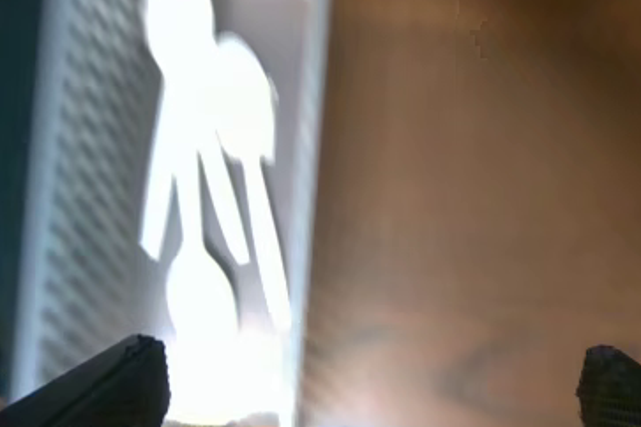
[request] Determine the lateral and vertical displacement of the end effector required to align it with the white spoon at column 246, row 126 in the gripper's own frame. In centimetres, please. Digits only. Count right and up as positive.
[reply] [-7.5, -4.4]
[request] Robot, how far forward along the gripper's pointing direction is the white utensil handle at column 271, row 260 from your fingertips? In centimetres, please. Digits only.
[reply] 21.6
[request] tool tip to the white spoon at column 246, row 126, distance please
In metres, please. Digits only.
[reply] 0.265
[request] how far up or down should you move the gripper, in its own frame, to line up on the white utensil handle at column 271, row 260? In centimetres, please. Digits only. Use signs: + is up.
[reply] -11.5
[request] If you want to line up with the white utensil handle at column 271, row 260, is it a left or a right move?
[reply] left
